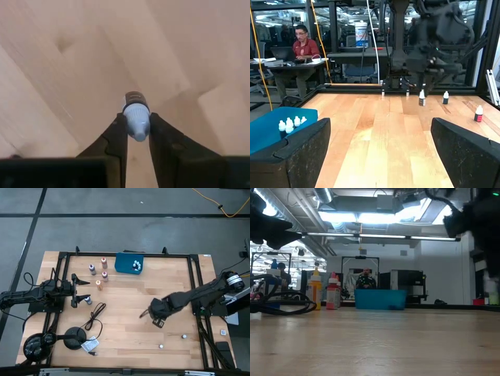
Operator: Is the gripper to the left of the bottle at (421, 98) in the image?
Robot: yes
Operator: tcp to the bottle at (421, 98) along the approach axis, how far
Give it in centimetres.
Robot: 37
